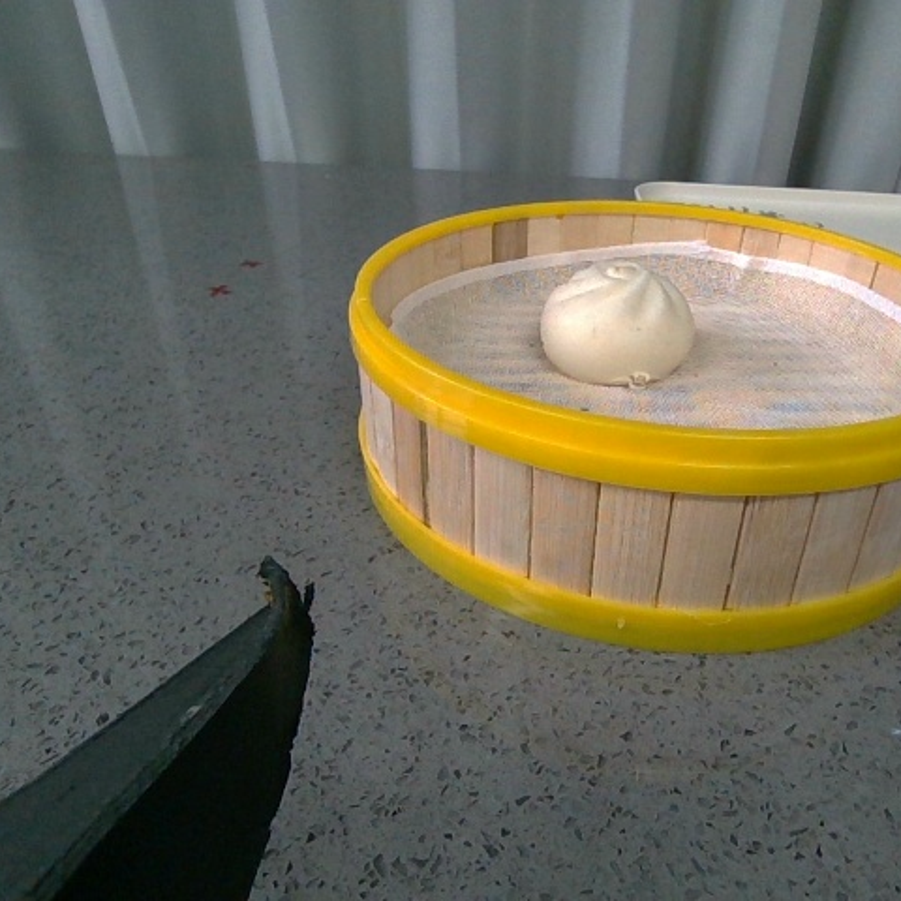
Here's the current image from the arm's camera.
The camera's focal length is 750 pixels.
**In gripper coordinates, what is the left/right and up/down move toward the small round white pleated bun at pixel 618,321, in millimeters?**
Right: 16 mm, then down: 22 mm.

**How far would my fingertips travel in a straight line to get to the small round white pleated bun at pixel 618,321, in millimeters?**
183 mm.

